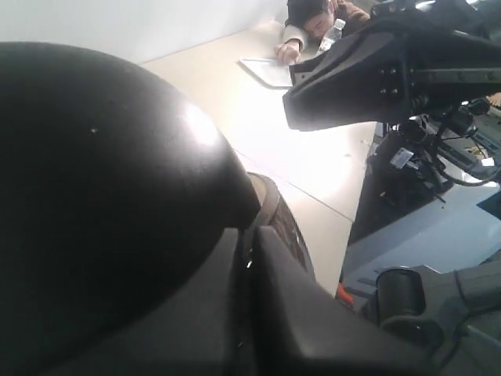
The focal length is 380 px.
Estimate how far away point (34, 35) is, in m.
0.705
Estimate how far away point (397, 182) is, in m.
1.392
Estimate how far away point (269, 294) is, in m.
0.082
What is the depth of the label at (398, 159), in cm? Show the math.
Actual span ~ 6.0 cm
Edges: (394, 166), (407, 150)
Apparent span = sqrt((407 - 394)**2 + (166 - 150)**2) = 21 px
Depth = focal length * actual span / apparent span = 380 * 6.0 / 21 = 108.6 cm
